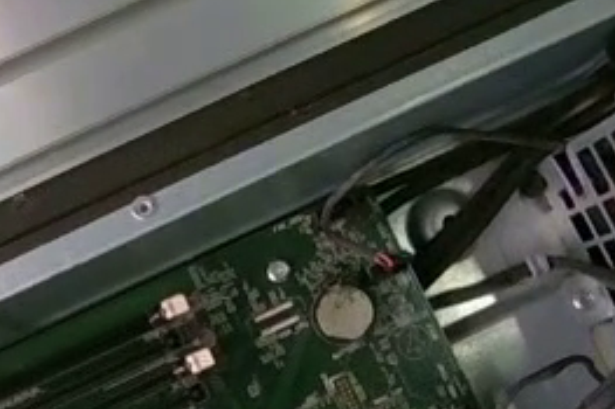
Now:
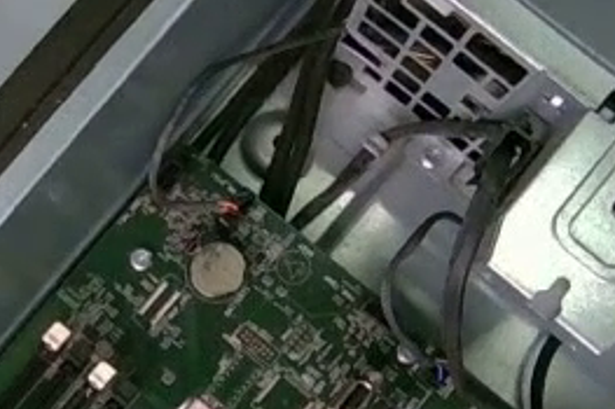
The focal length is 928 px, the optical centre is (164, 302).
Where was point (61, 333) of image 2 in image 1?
[181, 305]
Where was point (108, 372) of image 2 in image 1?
[207, 361]
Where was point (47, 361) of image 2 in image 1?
[153, 324]
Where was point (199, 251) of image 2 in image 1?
[337, 288]
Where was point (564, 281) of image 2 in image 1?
out of view
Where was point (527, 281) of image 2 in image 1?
out of view
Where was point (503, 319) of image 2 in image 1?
out of view
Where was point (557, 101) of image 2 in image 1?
out of view
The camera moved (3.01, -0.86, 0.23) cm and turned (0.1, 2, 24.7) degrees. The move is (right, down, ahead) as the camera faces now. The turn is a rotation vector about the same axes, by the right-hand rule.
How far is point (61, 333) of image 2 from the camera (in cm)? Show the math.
Same point in image 1: (181, 305)
Lens distortion: small
Without the rotation = (181, 305) rotated by (-0.1, -2, -24.7) degrees = (150, 306)
Disparity in x = 150 - 61 = 89 px
Pixels from centre = 150 - 164 = -14 px
Depth = (focal length * move right - pixels from centre * move ahead) / disparity = (928 * 3.01 - (-14) * 0.23) / 89 = (2793.28 - (-3.22)) / 89 = 2796.5 / 89 = 31.4 cm
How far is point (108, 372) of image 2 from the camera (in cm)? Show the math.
Same point in image 1: (207, 361)
Lens distortion: small
Without the rotation = (207, 361) rotated by (-0.1, -2, -24.7) degrees = (197, 346)
Disparity in x = 197 - 108 = 89 px
Pixels from centre = 197 - 164 = 33 px
Depth = (focal length * move right - pixels from centre * move ahead) / disparity = (928 * 3.01 - 33 * 0.23) / 89 = (2793.28 - 7.59) / 89 = 2785.69 / 89 = 31.3 cm
